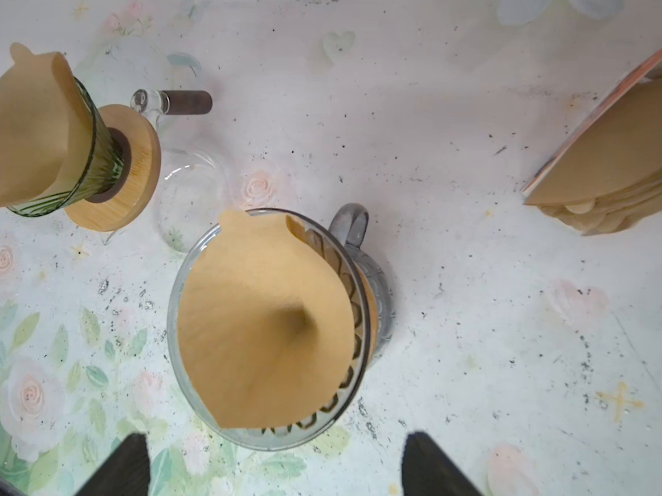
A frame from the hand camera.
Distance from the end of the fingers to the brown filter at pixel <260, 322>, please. about 14.5 cm
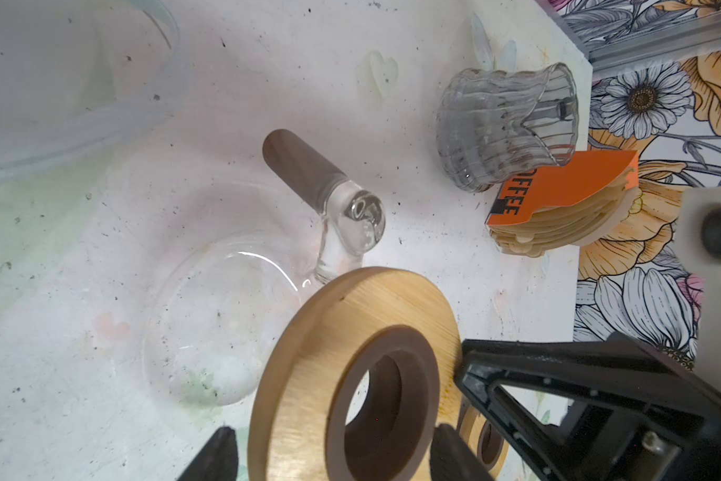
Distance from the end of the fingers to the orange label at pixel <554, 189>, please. about 38.5 cm
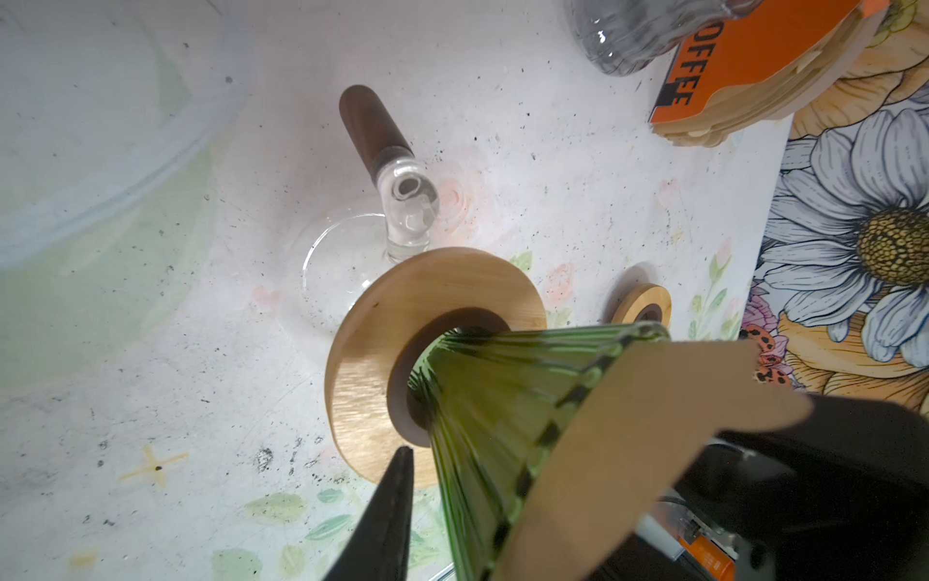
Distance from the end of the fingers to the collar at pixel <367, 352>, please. about 4.3 cm
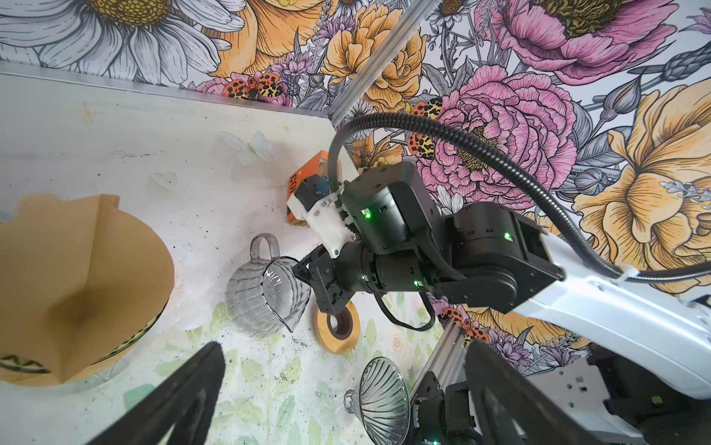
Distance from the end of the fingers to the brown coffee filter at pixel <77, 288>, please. about 22.1 cm
